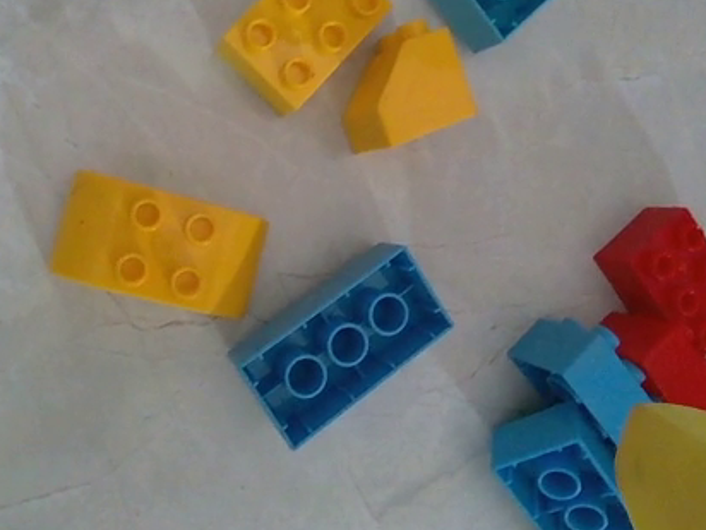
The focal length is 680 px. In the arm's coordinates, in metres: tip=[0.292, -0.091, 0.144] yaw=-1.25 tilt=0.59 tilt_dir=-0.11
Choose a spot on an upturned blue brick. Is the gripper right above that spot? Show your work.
Upturned blue brick: at (341, 342)
Going straight down, the gripper lands at: (173, 325)
Error right in the image: about 0.051 m
Error up in the image: about -0.005 m
Image right, in the arm's axes = (cos(yaw), sin(yaw)) = (cos(-1.25), sin(-1.25)) = (0.315, -0.949)
Image up, in the arm's axes = (-sin(yaw), cos(yaw)) = (0.949, 0.315)
Move = error right * image right + error up * image up = 0.051 * (0.315, -0.949) + (-0.005) * (0.949, 0.315) = (0.011, -0.050) m
Target = tip + move = (0.292, -0.091) + (0.011, -0.050) = (0.303, -0.141) m
Distance to move = sqrt(0.011^2 + (-0.050)^2) = 0.051 m
Lined up (within 0.02 m)? 0.051 >= 0.02, so no
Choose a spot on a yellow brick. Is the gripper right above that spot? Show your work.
Yellow brick: at (160, 242)
Going straight down, the gripper lands at: (173, 325)
Error right in the image: about -0.006 m
Error up in the image: about 0.026 m
Image right, in the arm's axes = (cos(yaw), sin(yaw)) = (cos(-1.25), sin(-1.25)) = (0.315, -0.949)
Image up, in the arm's axes = (-sin(yaw), cos(yaw)) = (0.949, 0.315)
Move = error right * image right + error up * image up = -0.006 * (0.315, -0.949) + 0.026 * (0.949, 0.315) = (0.023, 0.014) m
Target = tip + move = (0.292, -0.091) + (0.023, 0.014) = (0.315, -0.077) m
Distance to move = sqrt(0.023^2 + 0.014^2) = 0.027 m
Lined up (within 0.02 m)? 0.027 >= 0.02, so no
